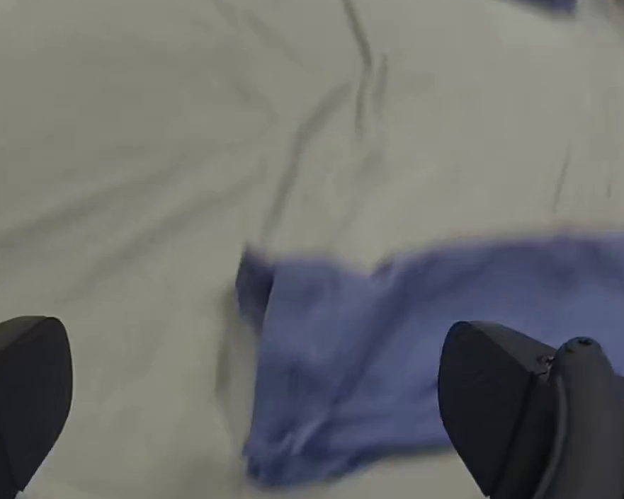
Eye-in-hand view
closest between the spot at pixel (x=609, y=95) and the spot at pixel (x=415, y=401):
spot at pixel (x=415, y=401)
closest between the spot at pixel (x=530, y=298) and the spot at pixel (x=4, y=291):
spot at pixel (x=4, y=291)
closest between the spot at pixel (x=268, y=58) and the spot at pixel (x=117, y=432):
spot at pixel (x=117, y=432)
